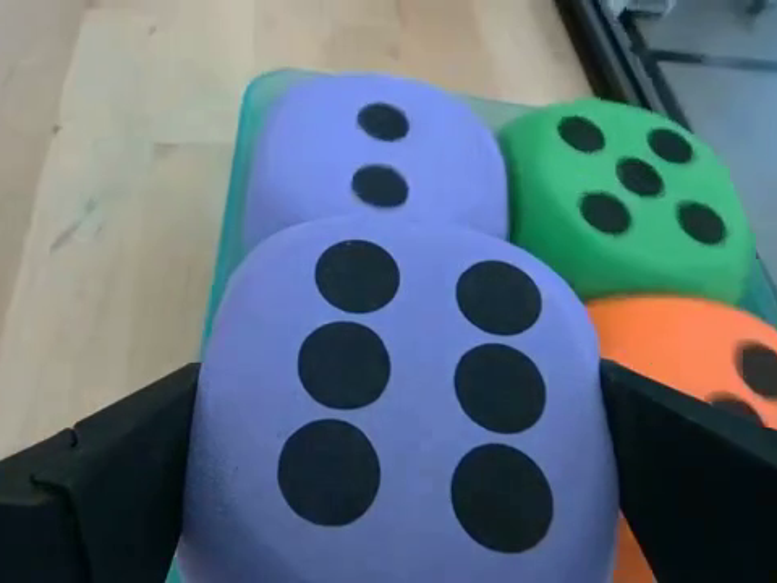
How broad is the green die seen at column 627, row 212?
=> 7.6 centimetres
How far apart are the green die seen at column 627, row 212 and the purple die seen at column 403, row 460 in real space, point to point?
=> 12.0 centimetres
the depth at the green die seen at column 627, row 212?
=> 15.8 centimetres
